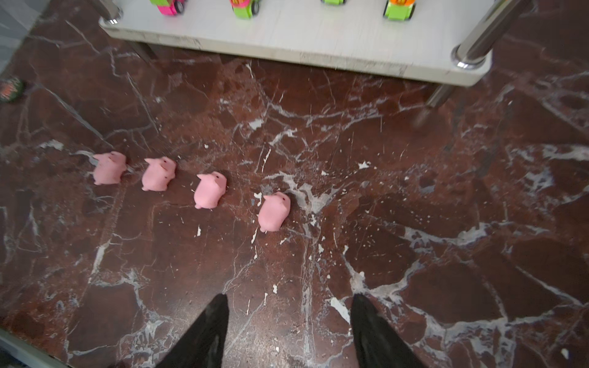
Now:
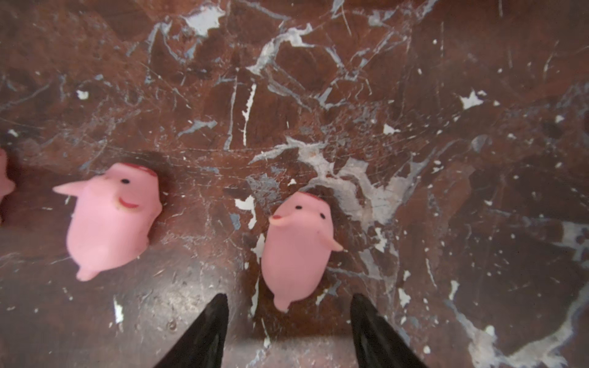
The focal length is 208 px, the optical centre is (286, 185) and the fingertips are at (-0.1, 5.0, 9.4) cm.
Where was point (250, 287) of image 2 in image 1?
[253, 231]
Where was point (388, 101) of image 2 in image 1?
[325, 161]
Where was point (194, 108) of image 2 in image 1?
[245, 155]
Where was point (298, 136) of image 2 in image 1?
[284, 171]
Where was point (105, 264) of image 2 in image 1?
[204, 204]
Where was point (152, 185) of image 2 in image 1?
[224, 181]
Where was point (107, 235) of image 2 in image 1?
[208, 193]
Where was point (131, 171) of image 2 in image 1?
[219, 174]
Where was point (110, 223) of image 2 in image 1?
[211, 188]
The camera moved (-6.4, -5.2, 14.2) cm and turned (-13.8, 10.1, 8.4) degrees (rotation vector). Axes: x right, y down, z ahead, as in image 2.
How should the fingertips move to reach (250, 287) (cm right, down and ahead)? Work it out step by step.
In image 1: (253, 231)
Lens distortion: small
With the camera's turn undone = (253, 231) rotated by (13.8, -10.1, -8.4) degrees = (219, 188)
Shift in y = 188 - 287 = -99 px
Pixels from centre = 188 - 185 = 3 px
Depth = (focal length * move down - pixels from centre * move ahead) / shift = (208 * (-5.2) - 3 * 14.2) / (-99) = (-1081.6 - 42.6) / (-99) = -1124.2 / (-99) = 11.4 cm
Right of the camera ~ -2.0 cm
Down from the camera ~ 5.2 cm
Offset = (right, down, depth) - fingertips = (-2.0, 5.2, 11.4) - (-0.1, 5.0, 9.4) = (-1.9, 0.2, 2.0) cm
Would the fingertips close on that exact spot? no
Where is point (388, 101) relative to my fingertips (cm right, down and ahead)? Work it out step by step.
In image 1: (325, 161)
Lens distortion: small
With the camera's turn undone = (325, 161) rotated by (13.8, -10.1, -8.4) degrees = (281, 106)
Shift in x = 281 - 388 = -107 px
Pixels from centre = 281 - 286 = -5 px
Depth = (focal length * move right - pixels from centre * move ahead) / shift = (208 * (-6.4) - (-5) * 14.2) / (-107) = (-1331.2 - (-71)) / (-107) = -1260.2 / (-107) = 11.8 cm
Right of the camera ~ 5.8 cm
Down from the camera ~ -4.5 cm
Offset = (right, down, depth) - fingertips = (5.8, -4.5, 11.8) - (-0.1, 5.0, 9.4) = (5.9, -9.5, 2.4) cm
Would the fingertips close on that exact spot? no
